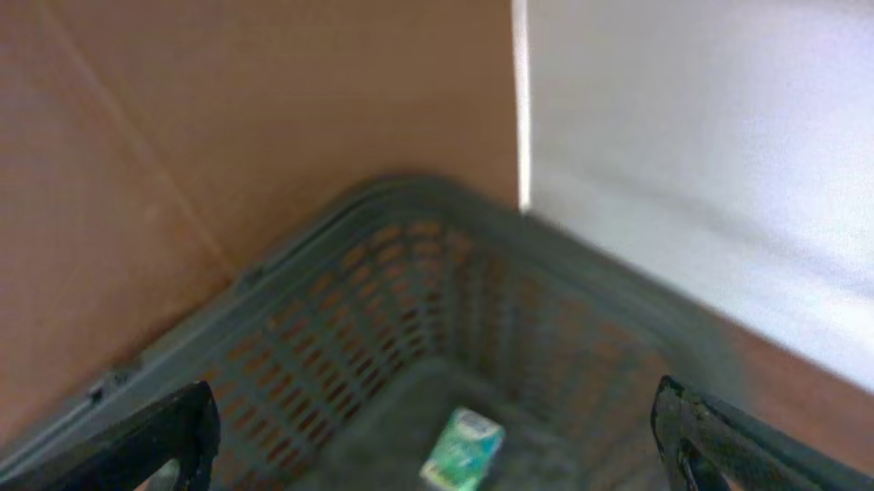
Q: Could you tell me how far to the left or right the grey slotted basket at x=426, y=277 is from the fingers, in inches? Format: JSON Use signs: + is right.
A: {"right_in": -0.5}
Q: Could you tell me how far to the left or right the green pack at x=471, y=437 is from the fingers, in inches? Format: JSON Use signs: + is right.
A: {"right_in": 1.3}
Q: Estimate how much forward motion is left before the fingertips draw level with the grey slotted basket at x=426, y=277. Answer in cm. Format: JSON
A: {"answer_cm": 32.3}
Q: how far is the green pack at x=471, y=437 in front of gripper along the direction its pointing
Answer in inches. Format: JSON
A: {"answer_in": 9.7}
